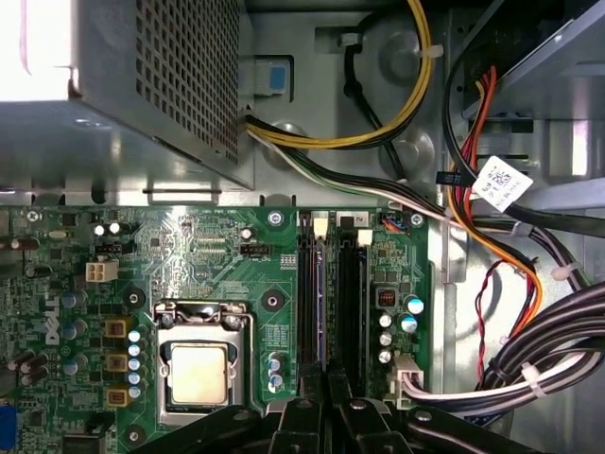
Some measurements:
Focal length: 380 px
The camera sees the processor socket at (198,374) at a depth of 19 centimetres.
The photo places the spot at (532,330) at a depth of 13 centimetres.
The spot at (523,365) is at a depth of 13 centimetres.
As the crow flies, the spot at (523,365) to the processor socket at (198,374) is 15 centimetres.
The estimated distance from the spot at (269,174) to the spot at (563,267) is 14 centimetres.
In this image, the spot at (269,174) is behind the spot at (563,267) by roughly 6 centimetres.
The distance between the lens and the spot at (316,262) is 19 centimetres.
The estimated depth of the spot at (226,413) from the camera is 10 centimetres.
